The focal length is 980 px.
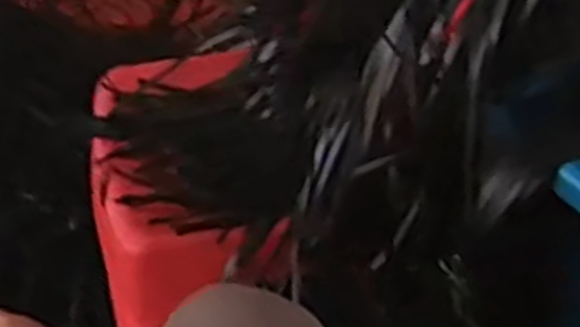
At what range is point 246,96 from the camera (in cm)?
122.8

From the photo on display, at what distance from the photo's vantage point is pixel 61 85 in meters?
1.62

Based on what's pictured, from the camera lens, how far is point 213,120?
1221 mm

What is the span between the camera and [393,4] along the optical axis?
96.8cm

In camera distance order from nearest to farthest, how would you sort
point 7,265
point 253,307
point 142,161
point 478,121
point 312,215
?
point 253,307 → point 478,121 → point 312,215 → point 142,161 → point 7,265

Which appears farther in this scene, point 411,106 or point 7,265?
point 7,265

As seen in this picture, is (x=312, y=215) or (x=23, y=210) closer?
(x=312, y=215)

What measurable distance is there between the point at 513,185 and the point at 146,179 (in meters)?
0.43

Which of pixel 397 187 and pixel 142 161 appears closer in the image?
pixel 397 187

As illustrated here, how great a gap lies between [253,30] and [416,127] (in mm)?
551

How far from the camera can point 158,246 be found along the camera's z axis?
1.00m

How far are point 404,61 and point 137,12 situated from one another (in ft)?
3.89

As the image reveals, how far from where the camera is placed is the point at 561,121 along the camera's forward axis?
3.073 feet

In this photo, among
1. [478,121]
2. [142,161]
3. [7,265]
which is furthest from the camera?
[7,265]

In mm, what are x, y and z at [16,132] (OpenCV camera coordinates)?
(-418, -48, 1554)

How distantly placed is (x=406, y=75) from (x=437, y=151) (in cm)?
7.9

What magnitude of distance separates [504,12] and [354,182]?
0.23 meters

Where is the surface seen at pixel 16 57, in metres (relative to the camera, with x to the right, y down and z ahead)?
(-0.457, -0.178, 1.697)

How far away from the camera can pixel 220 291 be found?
2.378 ft

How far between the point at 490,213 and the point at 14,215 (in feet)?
2.46

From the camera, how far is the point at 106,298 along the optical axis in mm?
1184

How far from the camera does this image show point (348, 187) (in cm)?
99.4

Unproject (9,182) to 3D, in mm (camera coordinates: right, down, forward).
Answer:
(-408, 28, 1479)
